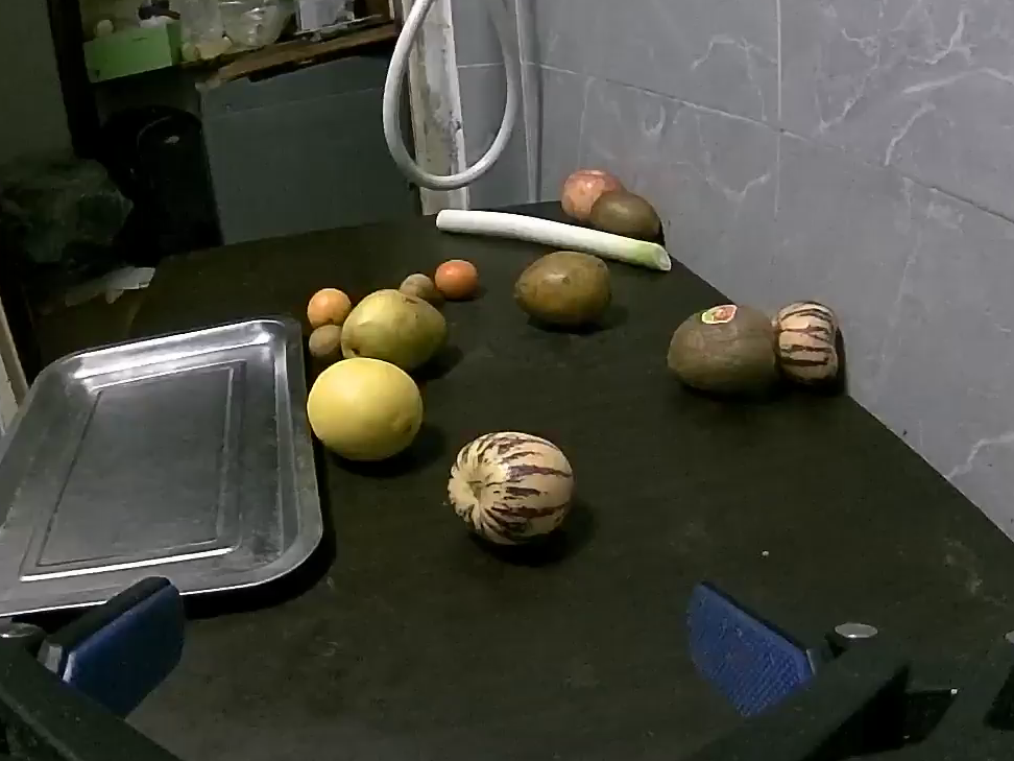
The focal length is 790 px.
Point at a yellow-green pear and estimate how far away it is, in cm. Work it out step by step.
Pixel: (394, 329)
Edges: (345, 317), (446, 341)
Span in the image = sqrt((446 - 345)**2 + (341 - 317)**2) = 104 px
Actual span ~ 6.9 cm
Depth = focal length * actual span / span in the image = 790 * 6.9 / 104 = 52.4 cm
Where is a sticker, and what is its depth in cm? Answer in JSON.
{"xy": [719, 316], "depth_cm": 45.0}
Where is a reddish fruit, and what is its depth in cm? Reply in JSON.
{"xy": [583, 191], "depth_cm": 75.1}
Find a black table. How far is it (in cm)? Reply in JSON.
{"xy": [635, 669], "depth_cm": 28.8}
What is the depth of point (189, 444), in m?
0.471
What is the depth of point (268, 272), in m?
0.736
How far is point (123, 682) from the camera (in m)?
0.105
